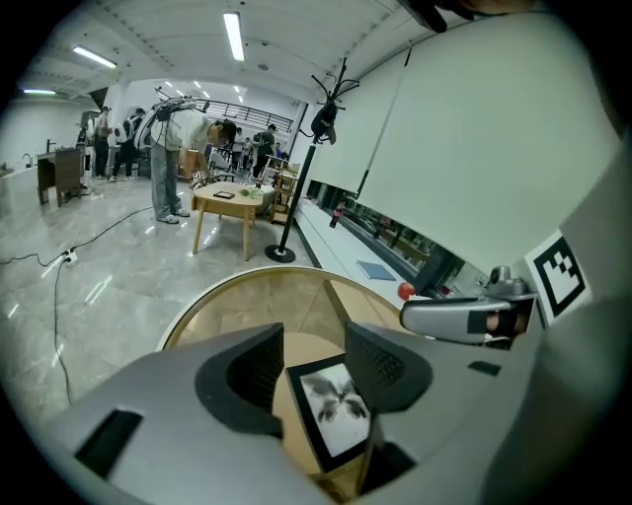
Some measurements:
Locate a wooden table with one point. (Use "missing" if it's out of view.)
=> (x=229, y=202)
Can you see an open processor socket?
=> No
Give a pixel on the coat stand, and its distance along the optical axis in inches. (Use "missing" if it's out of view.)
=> (x=304, y=178), 43.3 inches
